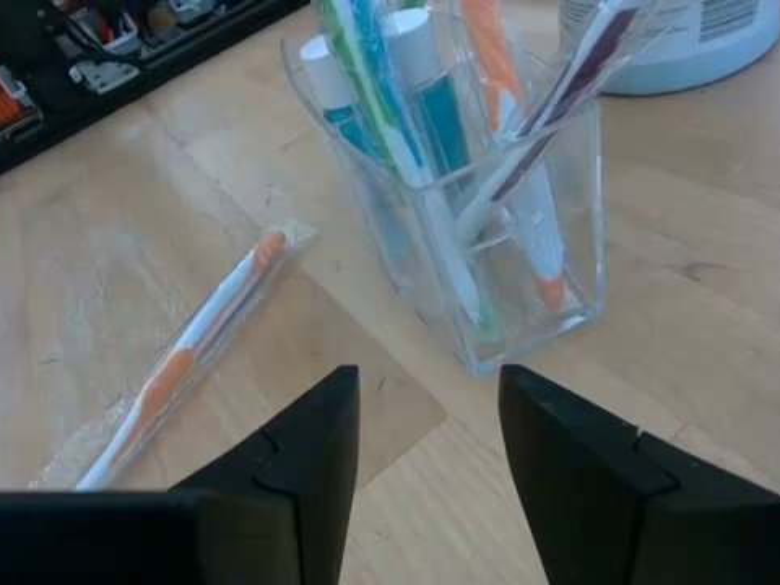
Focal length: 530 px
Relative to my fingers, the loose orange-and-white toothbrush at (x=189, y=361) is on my left.
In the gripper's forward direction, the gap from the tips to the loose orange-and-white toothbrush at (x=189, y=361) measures 10.7 cm.
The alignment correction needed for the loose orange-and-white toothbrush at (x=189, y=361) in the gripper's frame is 9.2 cm left and 5.0 cm down.
